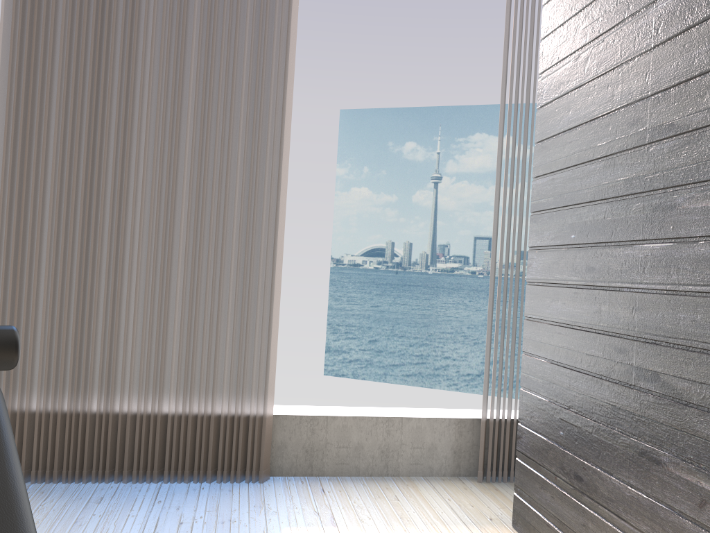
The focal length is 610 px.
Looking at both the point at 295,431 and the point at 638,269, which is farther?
the point at 295,431

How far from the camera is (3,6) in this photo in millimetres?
2338

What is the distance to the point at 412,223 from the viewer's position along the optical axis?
32470 millimetres

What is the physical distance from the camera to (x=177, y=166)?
8.06 feet

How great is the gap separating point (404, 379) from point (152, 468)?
3053 cm

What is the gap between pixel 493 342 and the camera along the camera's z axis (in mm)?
30875

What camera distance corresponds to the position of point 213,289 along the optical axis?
2481mm

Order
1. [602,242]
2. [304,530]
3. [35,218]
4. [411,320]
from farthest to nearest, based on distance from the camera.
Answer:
[411,320]
[35,218]
[304,530]
[602,242]

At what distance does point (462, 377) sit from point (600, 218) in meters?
30.5

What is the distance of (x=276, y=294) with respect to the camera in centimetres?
254

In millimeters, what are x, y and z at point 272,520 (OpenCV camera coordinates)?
(-288, 889, 2158)

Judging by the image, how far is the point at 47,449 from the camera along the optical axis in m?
2.39

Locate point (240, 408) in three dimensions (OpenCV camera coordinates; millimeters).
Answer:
(-470, 584, 2532)

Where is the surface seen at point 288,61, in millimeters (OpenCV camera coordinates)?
(-273, -844, 2533)

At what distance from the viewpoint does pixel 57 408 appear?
238 cm

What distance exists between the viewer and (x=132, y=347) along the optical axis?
7.97 feet

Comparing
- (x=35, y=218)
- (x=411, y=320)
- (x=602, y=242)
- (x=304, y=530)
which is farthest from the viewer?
(x=411, y=320)

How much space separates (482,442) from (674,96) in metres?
1.69

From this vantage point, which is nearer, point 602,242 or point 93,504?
point 602,242

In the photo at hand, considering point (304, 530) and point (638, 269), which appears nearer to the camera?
point (638, 269)

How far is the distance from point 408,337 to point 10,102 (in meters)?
30.6

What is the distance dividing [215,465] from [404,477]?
0.81m

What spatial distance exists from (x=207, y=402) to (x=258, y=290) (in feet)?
1.62
